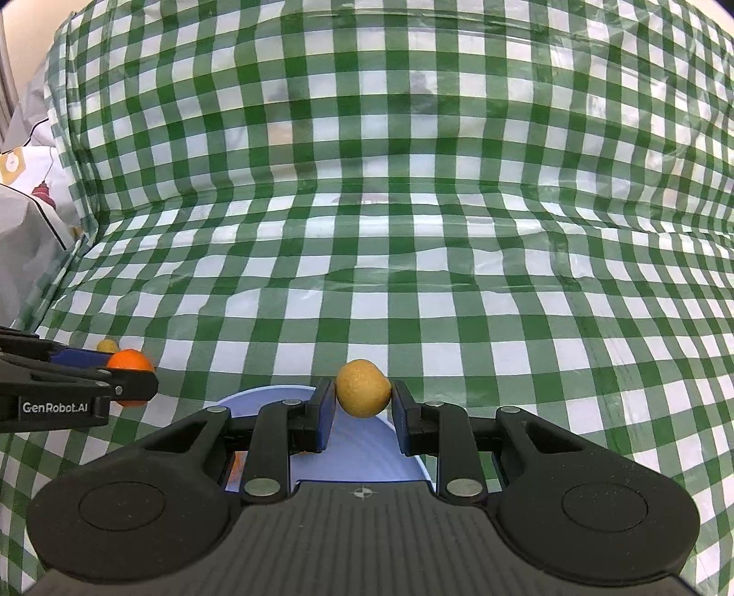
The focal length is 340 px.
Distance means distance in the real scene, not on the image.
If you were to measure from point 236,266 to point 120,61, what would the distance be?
366mm

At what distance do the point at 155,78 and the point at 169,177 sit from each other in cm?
14.9

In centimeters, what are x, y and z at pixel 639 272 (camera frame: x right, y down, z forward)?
(34.2, -4.2, 31.6)

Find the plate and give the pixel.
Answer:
(271, 395)

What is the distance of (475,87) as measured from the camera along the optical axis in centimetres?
33.2

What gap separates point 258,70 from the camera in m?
0.322

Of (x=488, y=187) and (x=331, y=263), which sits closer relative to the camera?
(x=331, y=263)

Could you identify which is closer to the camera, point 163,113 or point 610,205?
point 163,113

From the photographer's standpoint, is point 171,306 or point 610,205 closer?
point 171,306

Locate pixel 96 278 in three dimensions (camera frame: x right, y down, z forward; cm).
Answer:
(-34.9, -3.7, 34.7)

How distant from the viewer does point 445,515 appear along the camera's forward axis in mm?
49

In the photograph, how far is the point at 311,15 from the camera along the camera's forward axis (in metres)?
0.284

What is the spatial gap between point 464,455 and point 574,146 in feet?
1.506

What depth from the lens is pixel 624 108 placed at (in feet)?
0.987

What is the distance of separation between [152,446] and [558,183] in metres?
0.502

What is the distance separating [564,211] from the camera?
15.33 inches

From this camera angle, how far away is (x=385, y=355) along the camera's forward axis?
270 mm

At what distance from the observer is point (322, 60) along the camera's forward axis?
0.320m

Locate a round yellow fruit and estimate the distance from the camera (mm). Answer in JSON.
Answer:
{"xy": [364, 388], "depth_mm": 125}
